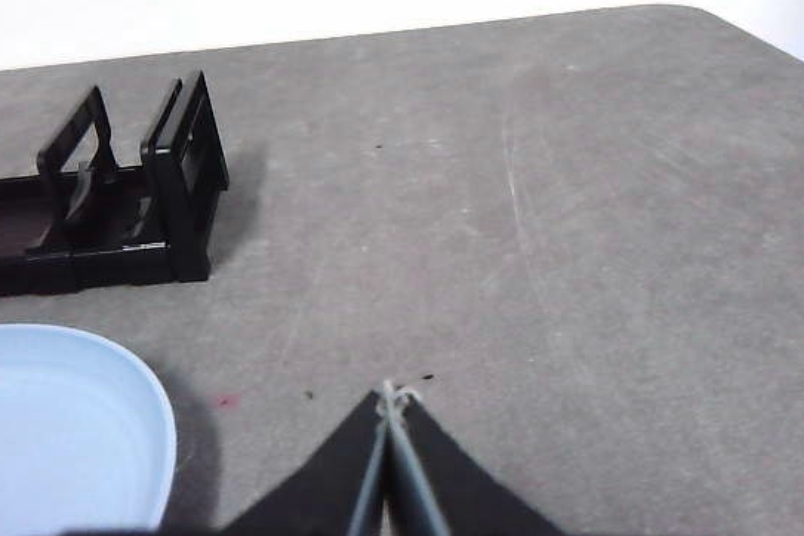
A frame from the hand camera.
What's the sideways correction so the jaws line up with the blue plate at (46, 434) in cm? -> left: 14.5
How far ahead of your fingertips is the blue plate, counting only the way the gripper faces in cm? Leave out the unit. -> 12.2
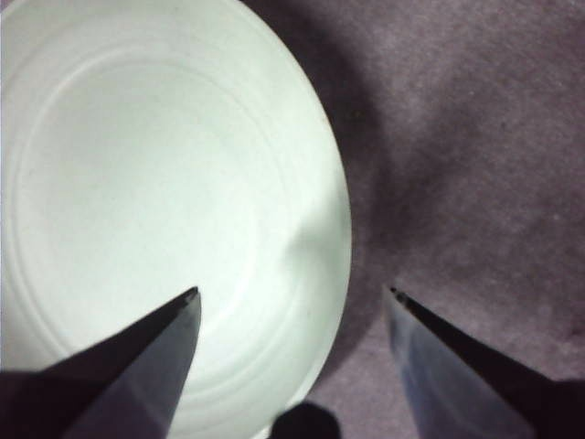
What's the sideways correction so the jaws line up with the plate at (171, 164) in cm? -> left: 5.4
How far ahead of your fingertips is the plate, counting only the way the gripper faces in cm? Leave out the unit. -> 5.5
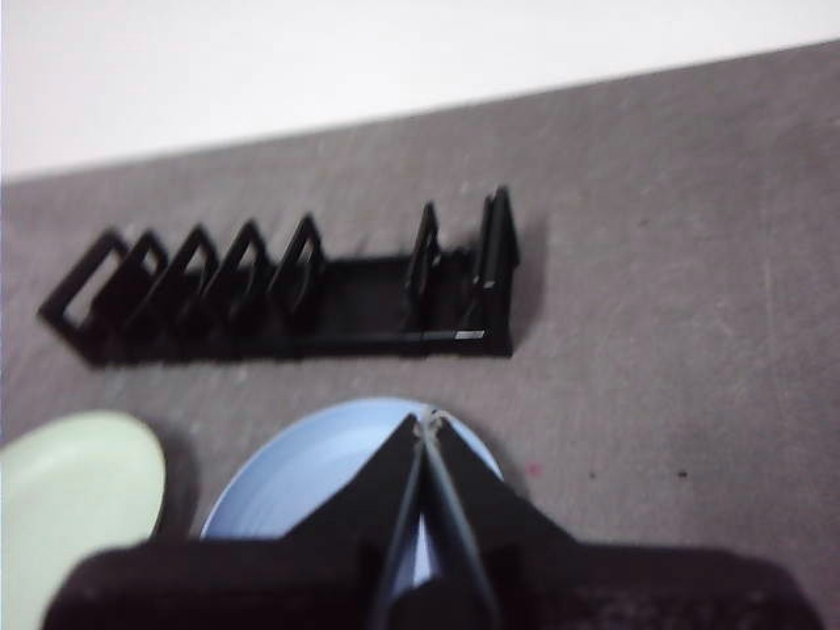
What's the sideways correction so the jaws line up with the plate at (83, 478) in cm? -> left: 27.1
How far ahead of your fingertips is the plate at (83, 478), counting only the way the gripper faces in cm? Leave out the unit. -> 27.2
